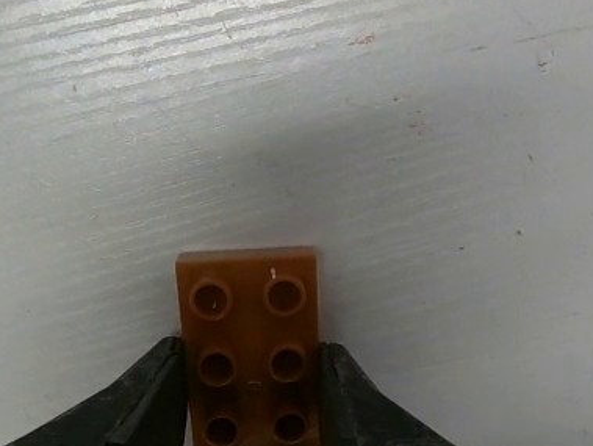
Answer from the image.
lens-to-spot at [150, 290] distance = 14.5 cm.
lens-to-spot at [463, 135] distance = 14.3 cm.
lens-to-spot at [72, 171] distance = 13.8 cm.
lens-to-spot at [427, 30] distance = 13.8 cm.
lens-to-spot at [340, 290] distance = 14.8 cm.
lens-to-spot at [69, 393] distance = 14.9 cm.
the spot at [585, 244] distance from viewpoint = 15.0 cm.
